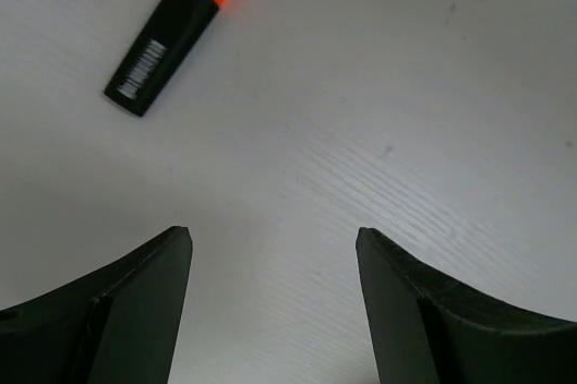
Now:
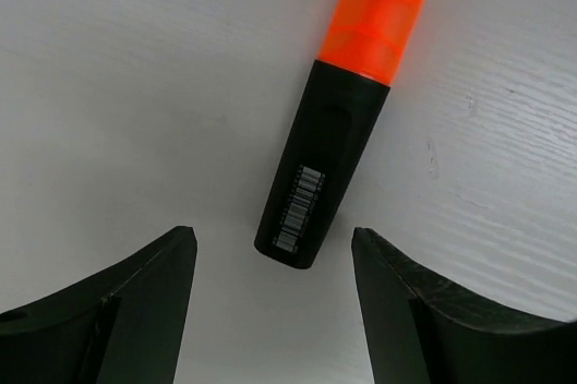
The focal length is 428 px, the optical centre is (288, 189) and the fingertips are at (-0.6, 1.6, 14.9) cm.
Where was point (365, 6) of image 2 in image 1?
out of view
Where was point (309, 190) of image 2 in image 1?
[153, 56]
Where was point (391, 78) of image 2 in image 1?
[221, 2]
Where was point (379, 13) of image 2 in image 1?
out of view
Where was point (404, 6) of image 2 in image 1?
out of view
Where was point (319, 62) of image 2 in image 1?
out of view
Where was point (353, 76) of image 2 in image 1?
out of view
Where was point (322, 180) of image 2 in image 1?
[164, 51]
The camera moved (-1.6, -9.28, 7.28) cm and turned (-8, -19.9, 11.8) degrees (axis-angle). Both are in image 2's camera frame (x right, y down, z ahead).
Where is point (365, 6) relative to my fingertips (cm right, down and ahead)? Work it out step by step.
In image 1: out of view, so can't triangulate
Estimated depth ~ 13.5 cm
Right of the camera = (x - centre x) * depth / focal length = (365 - 288) * 13.5 / 428 = 2.4 cm
Down from the camera = (y - centre y) * depth / focal length = (6 - 189) * 13.5 / 428 = -5.8 cm
Offset = (right, down, depth) - fingertips = (2.4, -5.8, 13.5) - (-0.6, 1.6, 14.9) = (3.0, -7.4, -1.4) cm
Is that point where the fingertips would close? no
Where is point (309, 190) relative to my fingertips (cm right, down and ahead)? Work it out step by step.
In image 1: (153, 56)
Lens distortion: small
Without the rotation = (153, 56) rotated by (8, 19.9, -11.8) degrees = (272, 13)
Parallax in y = 13 - 190 = -177 px
Pixels from centre = 13 - 189 = -176 px
Depth = (focal length * move down - pixels from centre * move ahead) / parallax = (428 * (-9.28) - (-176) * 7.28) / (-177) = (-3971.84 - (-1281.28)) / (-177) = -2690.56 / (-177) = 15.2 cm
Right of the camera = (x - centre x) * depth / focal length = (309 - 288) * 15.2 / 428 = 0.7 cm
Down from the camera = (y - centre y) * depth / focal length = (190 - 189) * 15.2 / 428 = 0.0 cm
Offset = (right, down, depth) - fingertips = (0.7, 0.0, 15.2) - (-0.6, 1.6, 14.9) = (1.3, -1.6, 0.3) cm
Is that point where the fingertips would close? maybe
